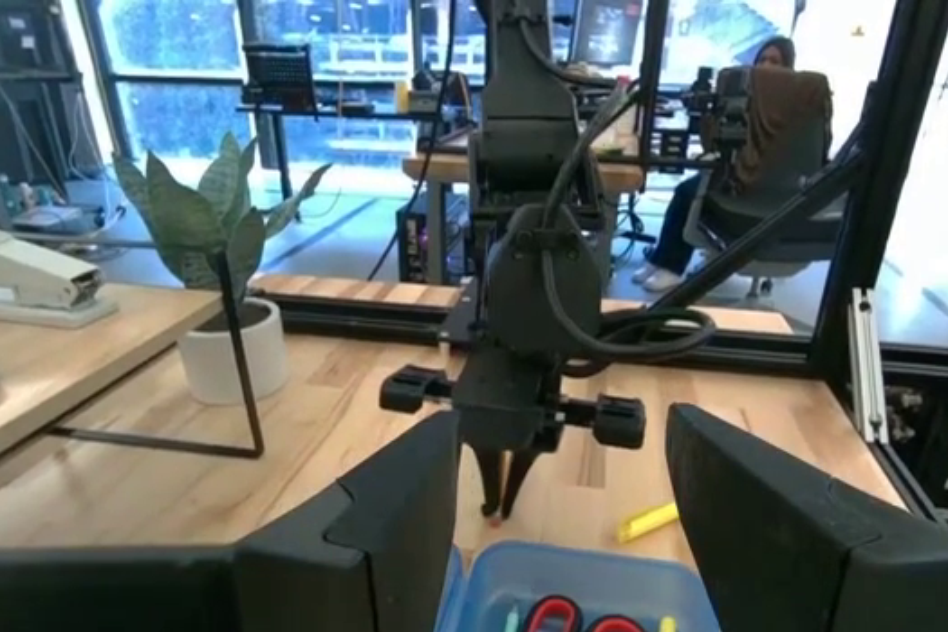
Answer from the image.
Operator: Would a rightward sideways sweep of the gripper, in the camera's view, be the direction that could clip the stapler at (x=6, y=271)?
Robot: no
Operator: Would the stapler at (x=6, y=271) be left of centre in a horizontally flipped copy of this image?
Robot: no
